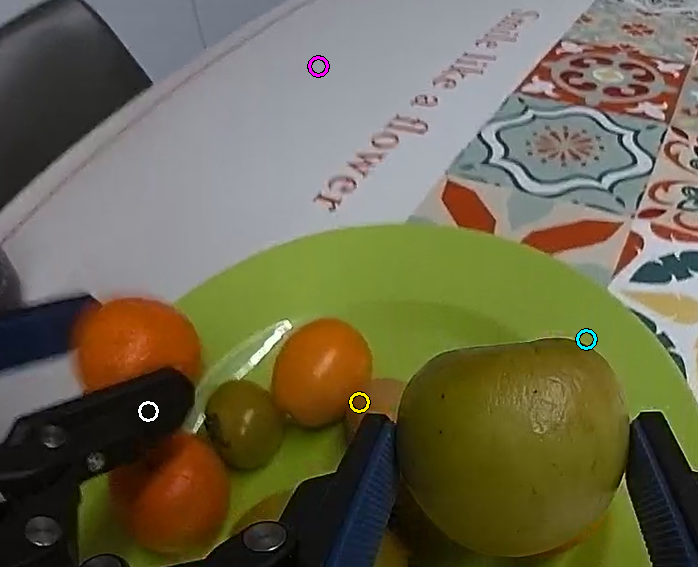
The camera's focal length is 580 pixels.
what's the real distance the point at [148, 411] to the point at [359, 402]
about 7.0 centimeters
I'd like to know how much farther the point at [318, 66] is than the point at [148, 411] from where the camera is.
about 27.7 centimeters
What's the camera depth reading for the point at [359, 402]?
about 18.3 centimeters
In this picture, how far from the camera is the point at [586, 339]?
about 18.7 centimeters
